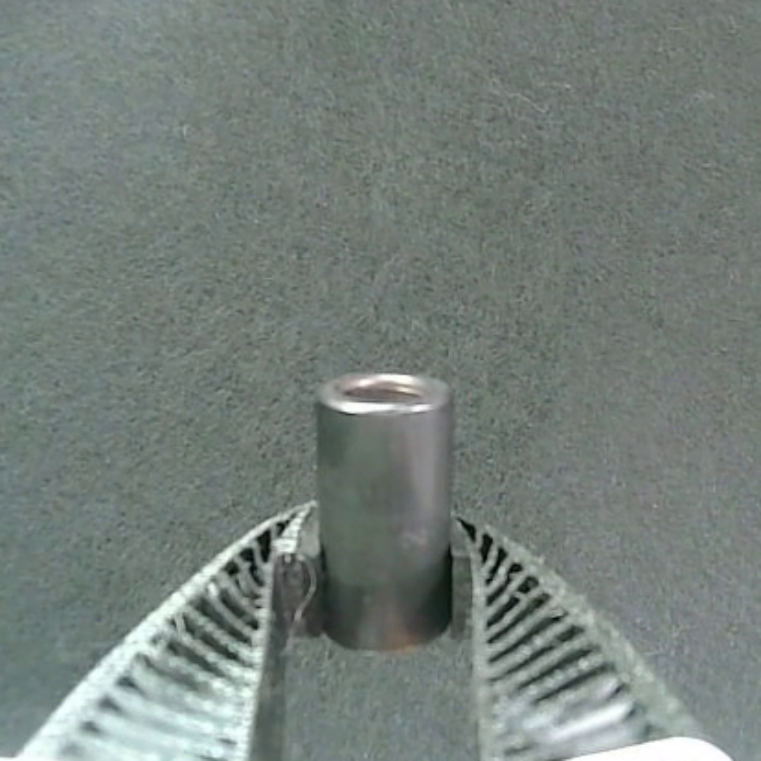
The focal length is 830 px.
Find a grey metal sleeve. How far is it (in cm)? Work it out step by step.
Position in the image: (385, 495)
Edge pixels: (316, 508), (452, 516)
Span in pixels = sqrt((452 - 316)**2 + (516 - 508)**2) = 136 px
Physical span ~ 2.0 cm
Distance from the camera = focal length * physical span / span in pixels = 830 * 2.0 / 136 = 12.2 cm
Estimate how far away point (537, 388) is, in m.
0.219
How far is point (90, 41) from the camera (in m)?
0.229
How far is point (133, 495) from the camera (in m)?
0.180
